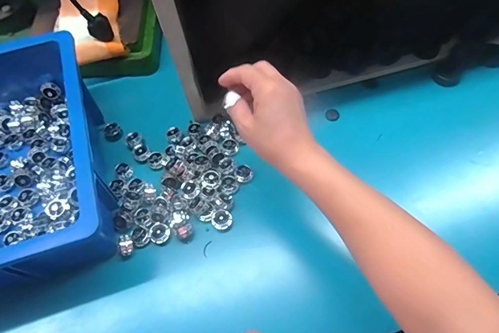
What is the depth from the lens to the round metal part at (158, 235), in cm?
43.1
